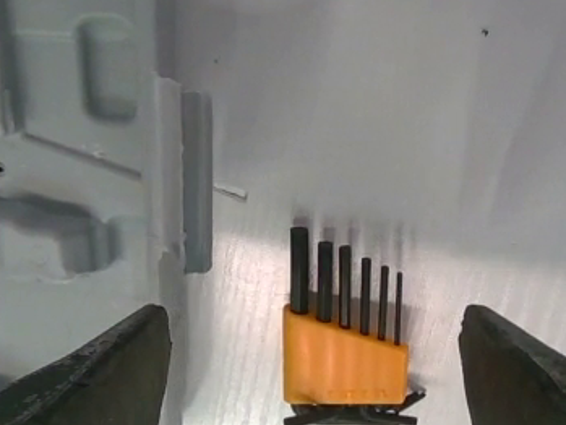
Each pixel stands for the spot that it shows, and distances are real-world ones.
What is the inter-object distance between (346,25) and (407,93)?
0.02 m

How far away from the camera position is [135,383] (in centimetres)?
11.9

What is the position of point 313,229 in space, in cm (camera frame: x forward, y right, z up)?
(17.1, 0.8, -0.5)

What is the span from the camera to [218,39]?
0.16m

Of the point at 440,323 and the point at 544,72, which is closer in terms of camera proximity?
the point at 544,72

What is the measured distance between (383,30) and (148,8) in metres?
0.05

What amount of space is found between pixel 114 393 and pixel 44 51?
0.09m

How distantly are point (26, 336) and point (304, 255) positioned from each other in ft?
0.30

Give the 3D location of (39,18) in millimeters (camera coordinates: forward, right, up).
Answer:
(155, -57, 46)

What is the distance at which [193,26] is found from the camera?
0.16 m

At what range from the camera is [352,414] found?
0.18m

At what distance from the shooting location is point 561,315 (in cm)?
16.7

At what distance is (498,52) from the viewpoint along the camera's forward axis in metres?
0.15

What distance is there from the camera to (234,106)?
0.540 ft

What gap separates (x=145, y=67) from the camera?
15.4cm

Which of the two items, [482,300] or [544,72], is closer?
[544,72]

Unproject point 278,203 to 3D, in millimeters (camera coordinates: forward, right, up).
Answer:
(171, -1, 2)

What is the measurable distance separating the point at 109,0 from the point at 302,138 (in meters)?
0.06

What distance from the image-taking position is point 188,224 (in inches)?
6.74

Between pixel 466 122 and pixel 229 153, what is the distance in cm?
6.1
